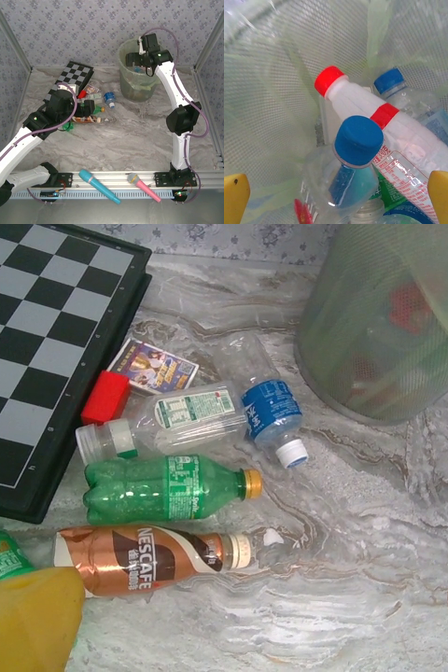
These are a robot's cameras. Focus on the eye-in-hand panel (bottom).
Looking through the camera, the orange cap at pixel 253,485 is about 14 in away.
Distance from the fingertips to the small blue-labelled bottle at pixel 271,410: 12 in.
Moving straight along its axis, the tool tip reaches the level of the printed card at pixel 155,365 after 14 in.
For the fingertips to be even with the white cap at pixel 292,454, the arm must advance 11 in.
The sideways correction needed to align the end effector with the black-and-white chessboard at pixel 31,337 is 9 in left.
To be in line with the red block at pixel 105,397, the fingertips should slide 6 in left.
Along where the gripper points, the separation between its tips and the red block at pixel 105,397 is 11 in.
